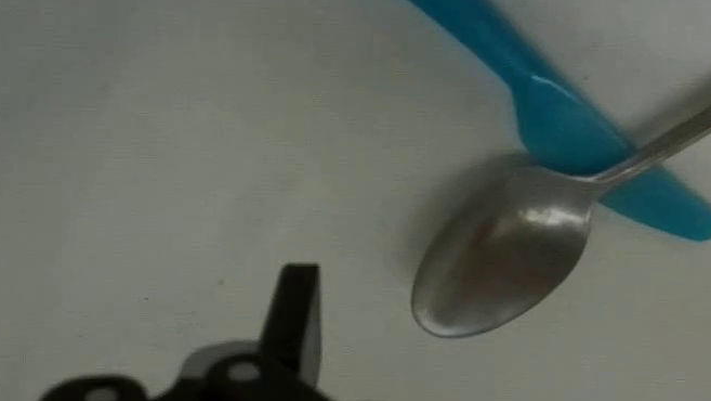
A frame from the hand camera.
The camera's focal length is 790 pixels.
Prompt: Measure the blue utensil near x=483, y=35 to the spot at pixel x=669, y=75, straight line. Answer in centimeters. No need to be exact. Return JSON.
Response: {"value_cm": 6}

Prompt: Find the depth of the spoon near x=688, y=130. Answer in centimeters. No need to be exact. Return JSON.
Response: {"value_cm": 24}

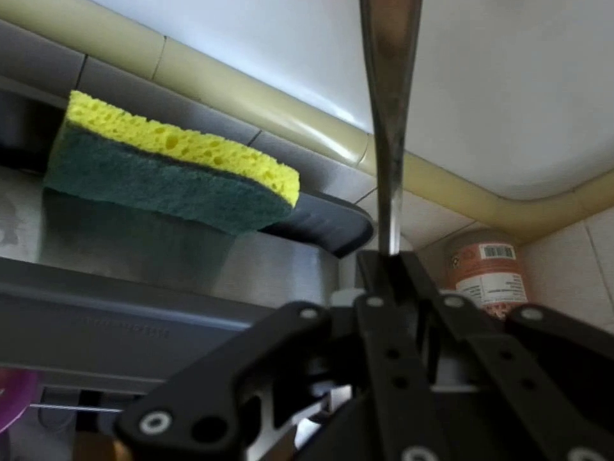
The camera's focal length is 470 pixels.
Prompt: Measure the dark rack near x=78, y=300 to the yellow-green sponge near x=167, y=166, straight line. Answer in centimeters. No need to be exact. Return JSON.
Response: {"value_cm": 8}

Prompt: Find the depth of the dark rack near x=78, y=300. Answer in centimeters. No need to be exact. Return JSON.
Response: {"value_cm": 23}

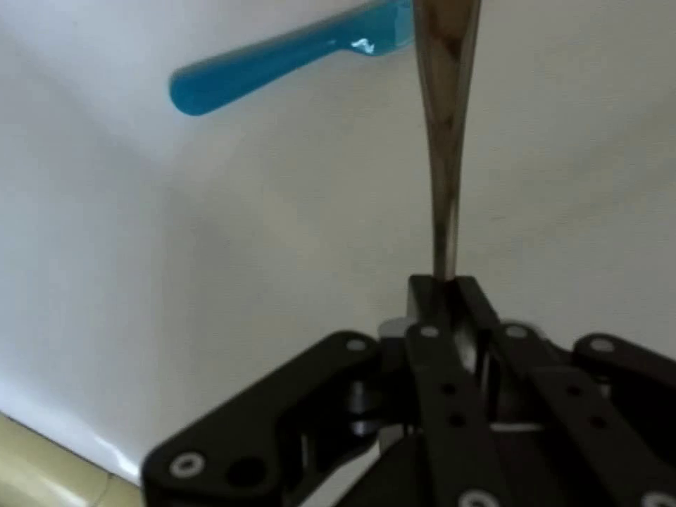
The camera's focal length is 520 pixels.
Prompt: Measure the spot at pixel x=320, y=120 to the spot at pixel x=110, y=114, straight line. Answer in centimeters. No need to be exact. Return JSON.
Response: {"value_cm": 11}

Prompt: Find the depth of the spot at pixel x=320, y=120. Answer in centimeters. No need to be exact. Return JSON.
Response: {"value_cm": 28}

